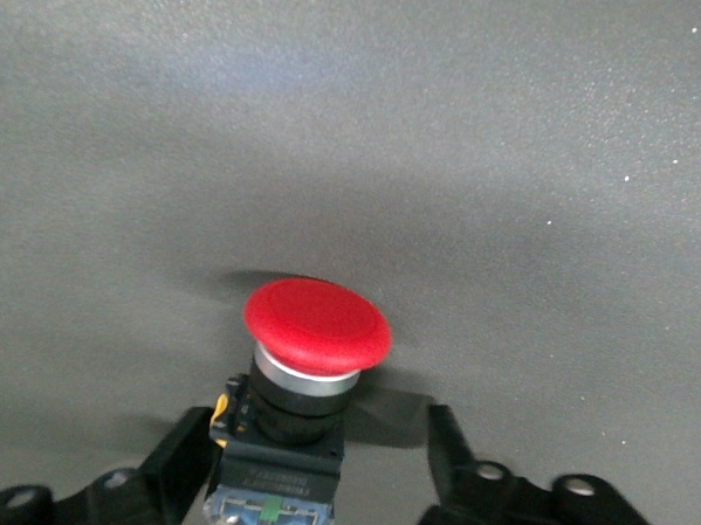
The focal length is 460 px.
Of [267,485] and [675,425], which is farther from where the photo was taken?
[675,425]

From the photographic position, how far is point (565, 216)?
135 millimetres

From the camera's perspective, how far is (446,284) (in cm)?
13.9

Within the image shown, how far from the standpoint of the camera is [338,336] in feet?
0.36

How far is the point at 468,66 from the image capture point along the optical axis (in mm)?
120

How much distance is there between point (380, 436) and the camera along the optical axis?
0.510 ft

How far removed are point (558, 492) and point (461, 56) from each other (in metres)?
0.11

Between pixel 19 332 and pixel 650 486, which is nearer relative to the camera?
pixel 19 332

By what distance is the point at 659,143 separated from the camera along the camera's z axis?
130mm

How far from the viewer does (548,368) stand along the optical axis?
0.496ft

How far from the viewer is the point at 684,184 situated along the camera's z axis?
5.28 inches

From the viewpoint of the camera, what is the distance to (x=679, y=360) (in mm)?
154

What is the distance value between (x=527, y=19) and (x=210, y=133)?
0.09m

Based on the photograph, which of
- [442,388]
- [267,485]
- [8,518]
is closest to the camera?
[8,518]

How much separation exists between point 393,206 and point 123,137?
7.6 centimetres

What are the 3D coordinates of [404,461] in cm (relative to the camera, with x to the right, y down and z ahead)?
(1.9, 7.1, 16.0)

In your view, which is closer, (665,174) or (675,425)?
(665,174)

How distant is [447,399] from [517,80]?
0.10 m

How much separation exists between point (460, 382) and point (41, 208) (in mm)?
137

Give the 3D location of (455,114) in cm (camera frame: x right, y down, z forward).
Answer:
(2.9, -4.0, 12.4)

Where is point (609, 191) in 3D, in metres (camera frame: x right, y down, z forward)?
(0.076, -0.021, 0.133)

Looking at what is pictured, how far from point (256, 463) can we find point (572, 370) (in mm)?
107

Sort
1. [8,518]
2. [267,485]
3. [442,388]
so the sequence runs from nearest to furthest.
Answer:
[8,518]
[267,485]
[442,388]
